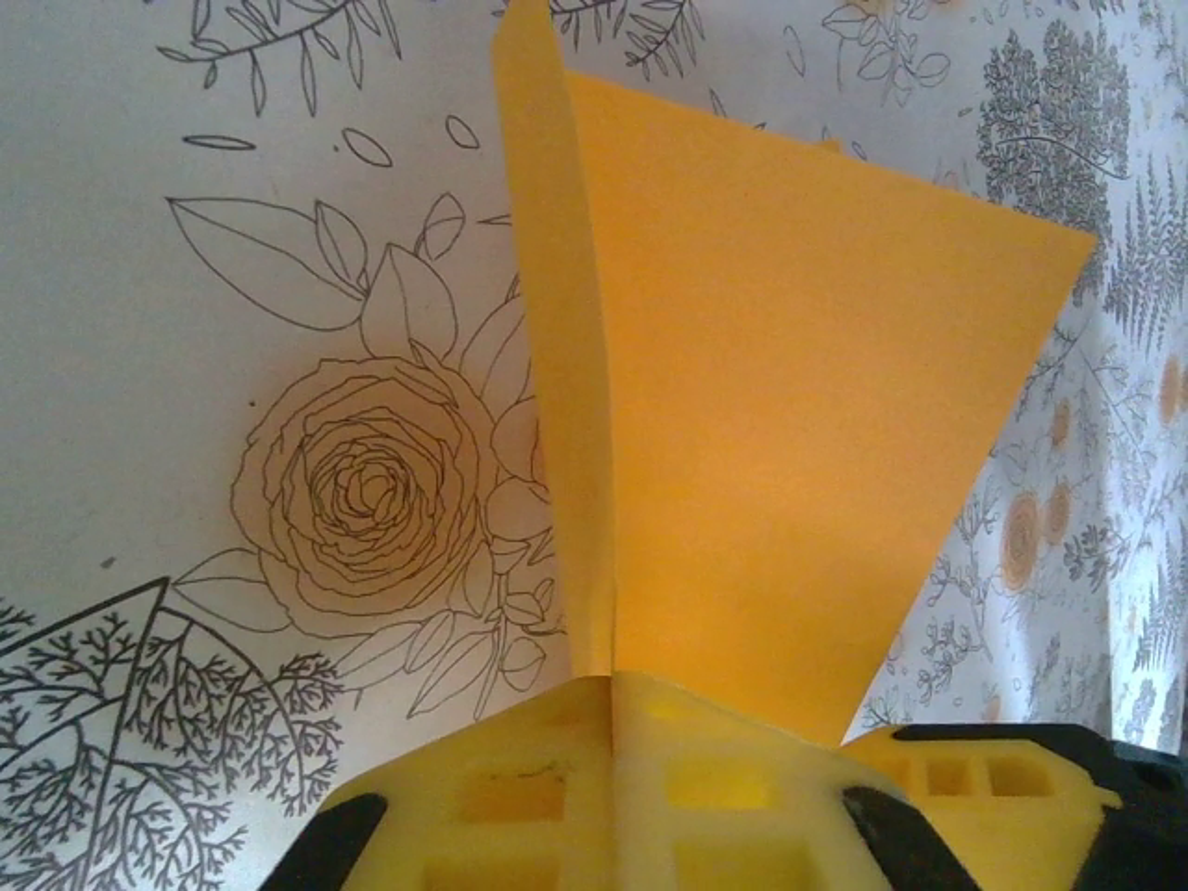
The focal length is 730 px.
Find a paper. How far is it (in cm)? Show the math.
Position in the image: (799, 351)
Endpoints: (592, 620), (794, 143)
Size in the image = sqrt((794 - 592)**2 + (620 - 143)**2) = 518 px
Physical size ~ 8.7 cm
Distance = focal length * physical size / size in the image = 730 * 8.7 / 518 = 12.3 cm
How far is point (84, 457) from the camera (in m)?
0.08
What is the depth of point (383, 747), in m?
0.11
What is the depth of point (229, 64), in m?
0.09
